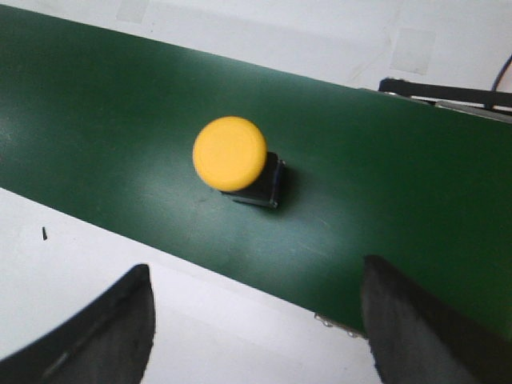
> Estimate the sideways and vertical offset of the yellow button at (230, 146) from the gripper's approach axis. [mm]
14 millimeters left, 23 millimeters up.
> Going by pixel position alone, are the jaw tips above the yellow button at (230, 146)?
No.
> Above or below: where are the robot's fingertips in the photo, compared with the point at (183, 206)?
Below.
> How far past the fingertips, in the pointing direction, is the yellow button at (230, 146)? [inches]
3.1 inches.
